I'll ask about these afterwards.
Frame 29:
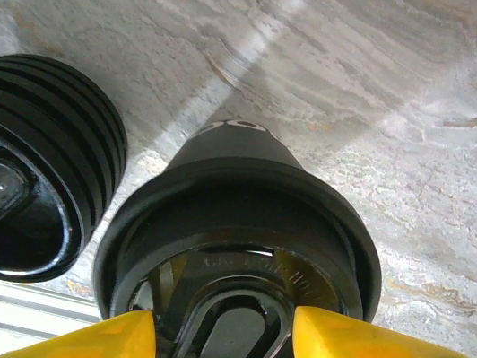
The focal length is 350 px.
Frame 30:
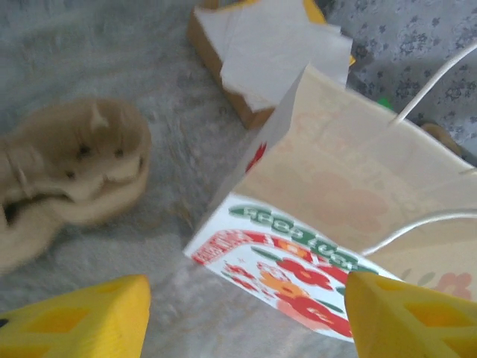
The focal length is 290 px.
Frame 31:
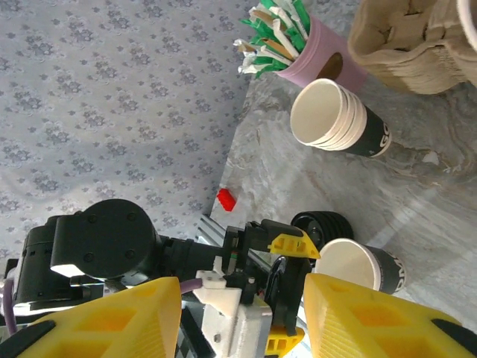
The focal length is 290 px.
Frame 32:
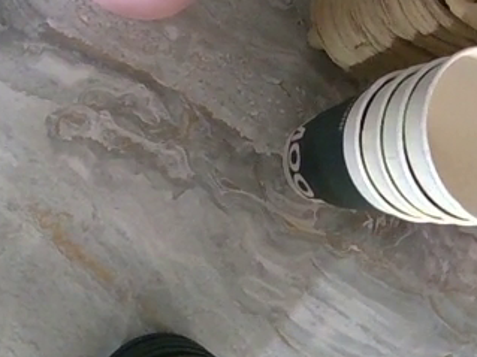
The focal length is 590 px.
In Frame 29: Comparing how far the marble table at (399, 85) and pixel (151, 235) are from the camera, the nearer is pixel (151, 235).
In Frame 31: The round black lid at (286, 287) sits twenty-seven centimetres from the camera.
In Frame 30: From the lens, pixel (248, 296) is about thirty-nine centimetres away.
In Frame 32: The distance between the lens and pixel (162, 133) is forty centimetres.
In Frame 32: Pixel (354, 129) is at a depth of thirty-four centimetres.
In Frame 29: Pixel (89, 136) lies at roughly fourteen centimetres from the camera.
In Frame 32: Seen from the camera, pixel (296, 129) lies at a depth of forty-four centimetres.
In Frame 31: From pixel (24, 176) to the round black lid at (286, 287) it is sixty-four centimetres.
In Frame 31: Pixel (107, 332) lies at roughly six centimetres from the camera.
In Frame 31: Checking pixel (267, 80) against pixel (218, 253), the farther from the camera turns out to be pixel (267, 80).
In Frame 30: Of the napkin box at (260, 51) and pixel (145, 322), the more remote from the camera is the napkin box at (260, 51).
